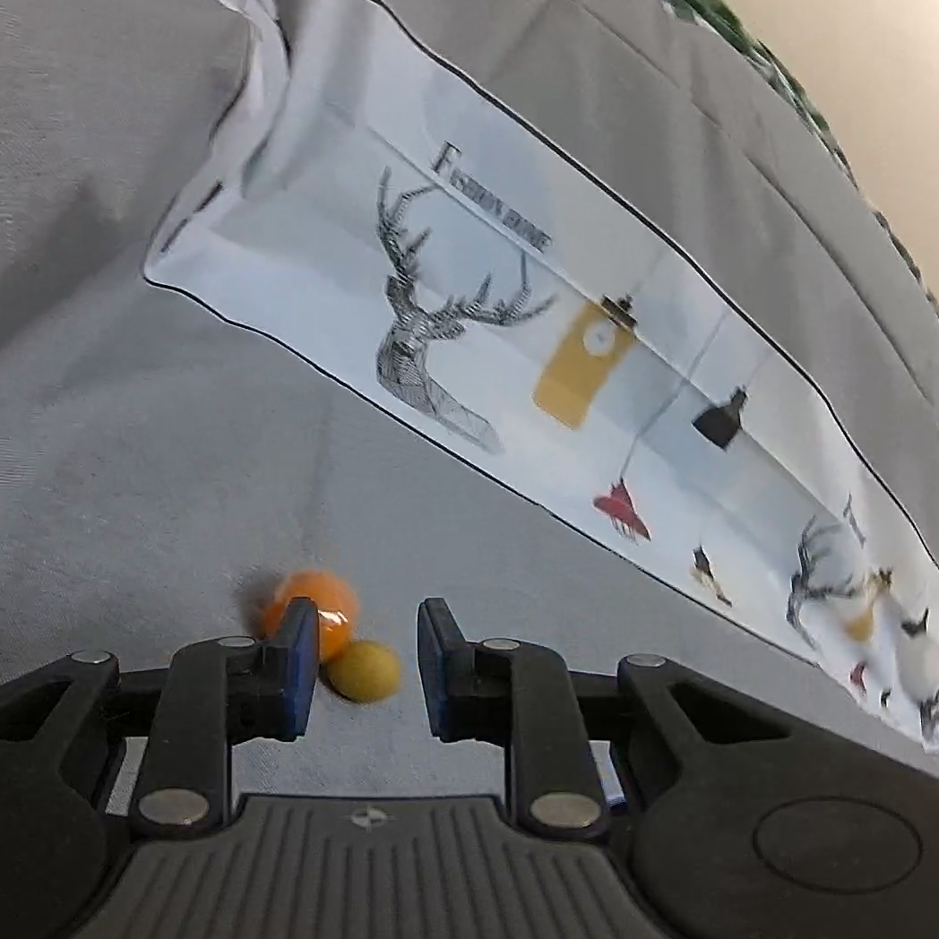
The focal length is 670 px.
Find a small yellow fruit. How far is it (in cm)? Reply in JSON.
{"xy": [364, 668], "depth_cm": 25.9}
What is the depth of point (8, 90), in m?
0.124
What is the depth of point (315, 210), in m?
0.490
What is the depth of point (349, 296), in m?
0.525
